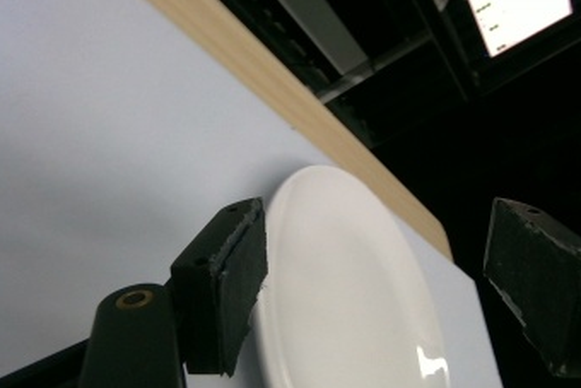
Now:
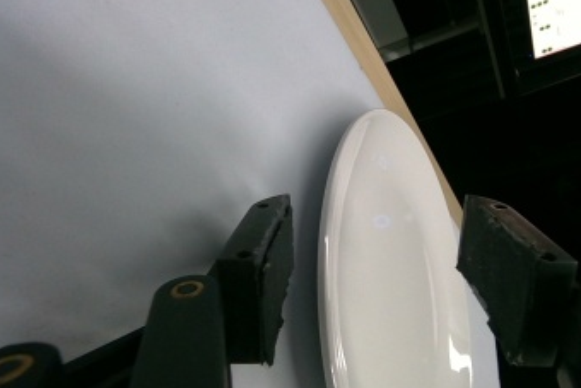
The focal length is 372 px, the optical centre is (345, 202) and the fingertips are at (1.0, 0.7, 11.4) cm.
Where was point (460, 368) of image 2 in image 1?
[434, 371]
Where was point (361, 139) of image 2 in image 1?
[287, 197]
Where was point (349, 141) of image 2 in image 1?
[278, 198]
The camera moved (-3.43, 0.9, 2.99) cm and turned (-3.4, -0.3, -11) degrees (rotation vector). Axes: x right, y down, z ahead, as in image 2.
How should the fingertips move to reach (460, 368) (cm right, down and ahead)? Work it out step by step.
In image 1: (434, 371)
Lens distortion: small
Corrected for the turn = (434, 371) rotated by (3.4, 0.3, 11) degrees = (403, 359)
Parallax in x = 403 - 460 = -57 px
Pixels from centre = 403 - 345 = 58 px
Depth = (focal length * move right - pixels from centre * move ahead) / parallax = (372 * (-3.43) - 58 * 2.99) / (-57) = (-1275.96 - 173.42) / (-57) = -1449.38 / (-57) = 25.4 cm
Right of the camera = (x - centre x) * depth / focal length = (460 - 345) * 25.4 / 372 = 7.9 cm
Down from the camera = (y - centre y) * depth / focal length = (368 - 202) * 25.4 / 372 = 11.3 cm
From the fingertips = (right, down, depth) - fingertips = (7.9, 11.3, 25.4) - (1.0, 0.7, 11.4) = (6.9, 10.6, 14.0) cm
Between the fingers? no
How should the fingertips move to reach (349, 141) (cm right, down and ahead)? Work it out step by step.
In image 1: (278, 198)
Lens distortion: small
Corrected for the turn = (278, 198) rotated by (3.4, 0.3, 11) degrees = (284, 163)
Parallax in x = 284 - 349 = -65 px
Pixels from centre = 284 - 345 = -61 px
Depth = (focal length * move right - pixels from centre * move ahead) / parallax = (372 * (-3.43) - (-61) * 2.99) / (-65) = (-1275.96 - (-182.39)) / (-65) = -1093.57 / (-65) = 16.8 cm
Right of the camera = (x - centre x) * depth / focal length = (349 - 345) * 16.8 / 372 = 0.2 cm
Down from the camera = (y - centre y) * depth / focal length = (141 - 202) * 16.8 / 372 = -2.8 cm
From the fingertips = (right, down, depth) - fingertips = (0.2, -2.8, 16.8) - (1.0, 0.7, 11.4) = (-0.8, -3.5, 5.4) cm
Between the fingers? no
